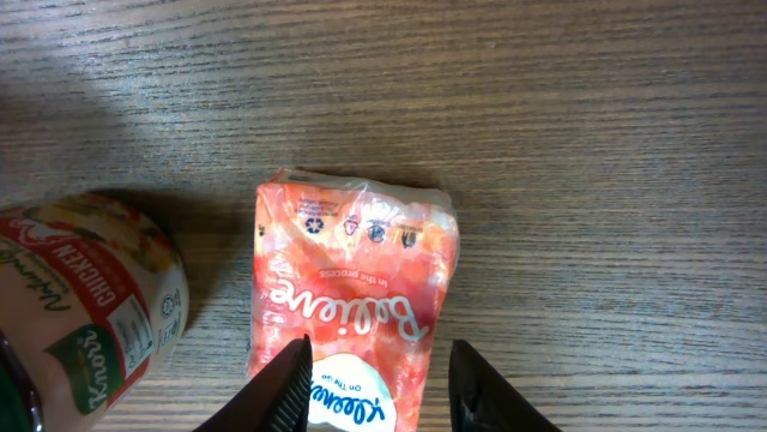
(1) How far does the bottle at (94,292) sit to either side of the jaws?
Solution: 7.1cm left.
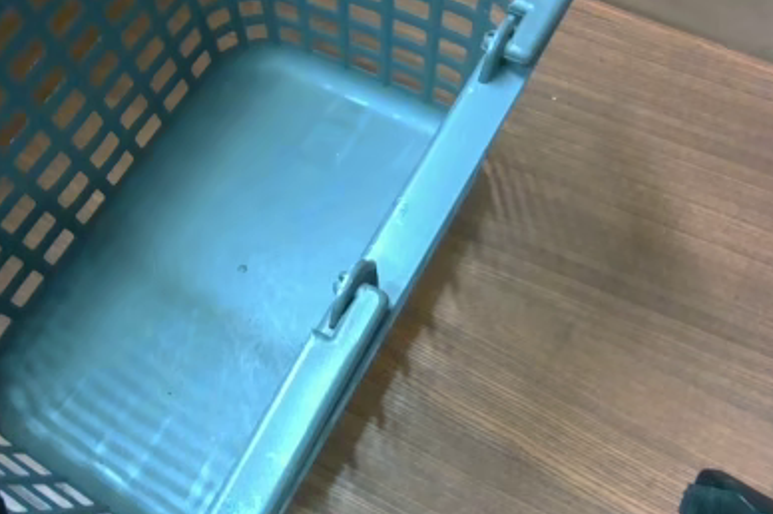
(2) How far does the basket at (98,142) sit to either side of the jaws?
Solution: 17.0cm left.
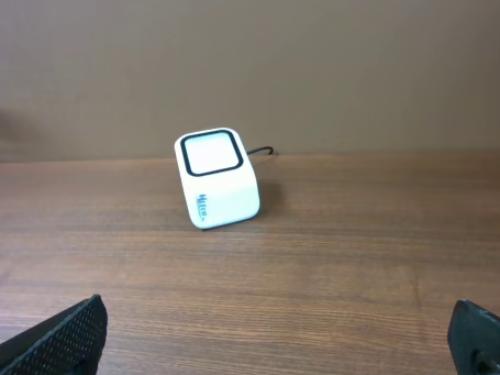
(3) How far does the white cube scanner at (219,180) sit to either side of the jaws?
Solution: 7.3cm left.
